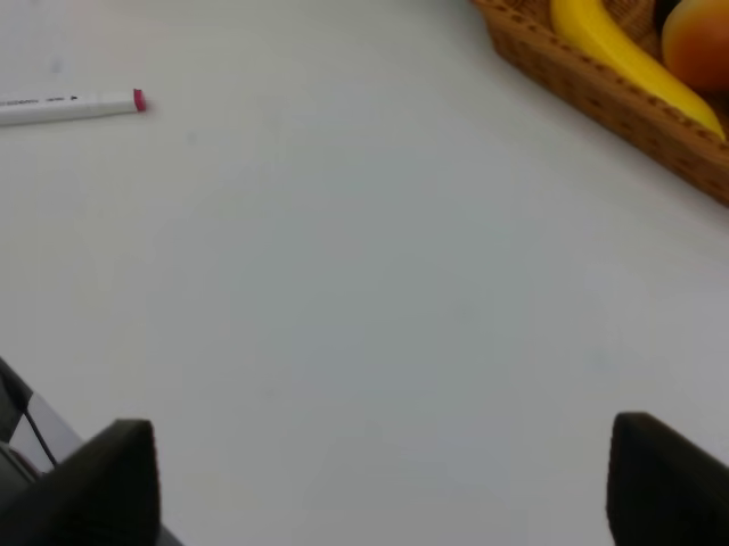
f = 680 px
the marker at (68, 105) fingertip range: 435 millimeters
